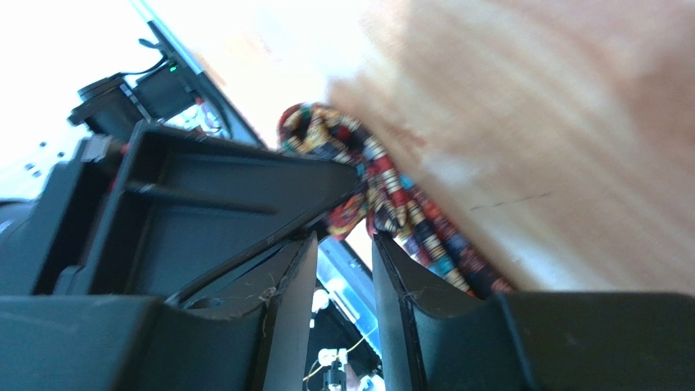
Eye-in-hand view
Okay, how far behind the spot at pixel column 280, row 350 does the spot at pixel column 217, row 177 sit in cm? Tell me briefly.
Looks like 6.3 centimetres.
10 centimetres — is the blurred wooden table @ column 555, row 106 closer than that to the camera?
yes
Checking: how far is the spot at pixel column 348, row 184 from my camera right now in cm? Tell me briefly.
About 13.5 centimetres from the camera.
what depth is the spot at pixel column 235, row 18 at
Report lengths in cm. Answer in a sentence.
It's 18.6 centimetres away.
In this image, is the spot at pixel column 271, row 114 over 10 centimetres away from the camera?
yes
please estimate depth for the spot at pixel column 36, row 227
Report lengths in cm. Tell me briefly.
About 11.0 centimetres from the camera.
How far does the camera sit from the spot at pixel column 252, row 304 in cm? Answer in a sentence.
The depth is 6.6 centimetres.
